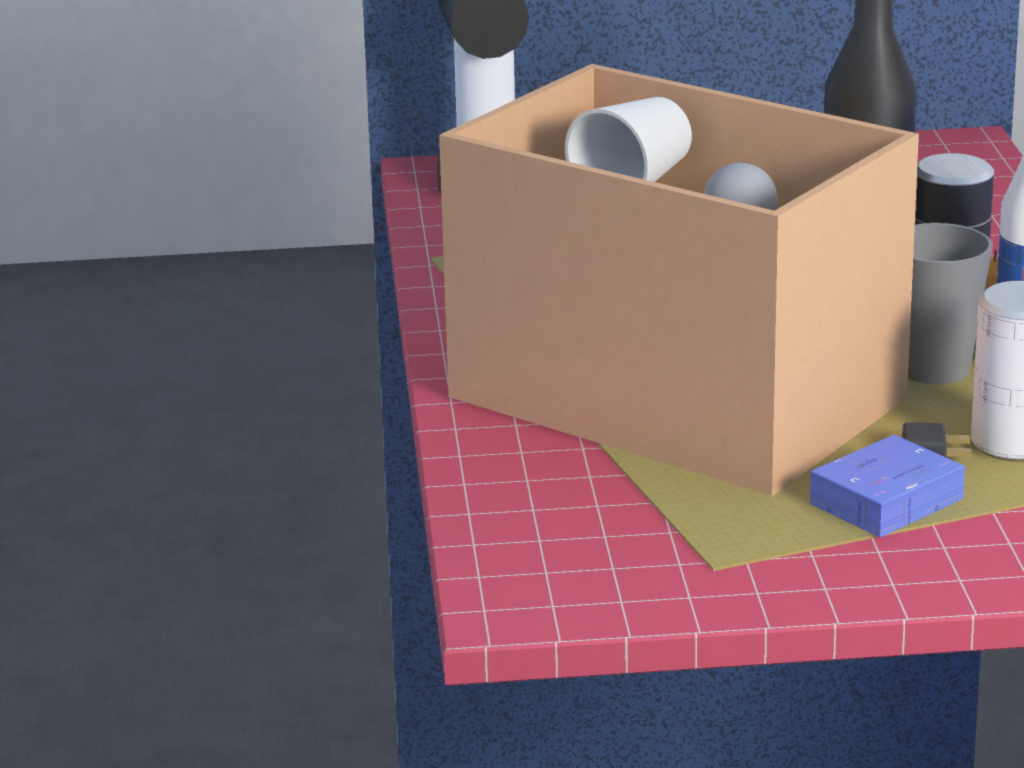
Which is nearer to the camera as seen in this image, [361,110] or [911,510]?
[911,510]

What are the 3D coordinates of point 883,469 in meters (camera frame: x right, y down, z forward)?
(0.268, 0.062, 1.955)

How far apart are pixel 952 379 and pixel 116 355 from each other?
223.5cm

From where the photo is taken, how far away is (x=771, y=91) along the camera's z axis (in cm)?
265.0

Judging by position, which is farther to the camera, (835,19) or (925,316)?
(835,19)

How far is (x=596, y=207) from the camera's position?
6.509 ft

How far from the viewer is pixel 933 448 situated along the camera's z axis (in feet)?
6.581

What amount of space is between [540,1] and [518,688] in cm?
76.5

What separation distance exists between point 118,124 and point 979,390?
2638 mm

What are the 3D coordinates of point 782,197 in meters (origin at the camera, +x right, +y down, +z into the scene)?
(0.212, -0.146, 2.119)

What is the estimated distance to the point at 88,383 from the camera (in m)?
4.077

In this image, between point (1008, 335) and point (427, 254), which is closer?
point (1008, 335)

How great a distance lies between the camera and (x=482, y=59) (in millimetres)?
2477

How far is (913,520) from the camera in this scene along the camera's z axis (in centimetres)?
193.9

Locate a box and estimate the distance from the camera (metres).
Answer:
[887,485], 1.933 metres

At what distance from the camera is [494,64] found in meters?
2.481

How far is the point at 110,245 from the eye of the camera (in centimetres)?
451.2

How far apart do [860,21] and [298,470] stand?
68.94 inches
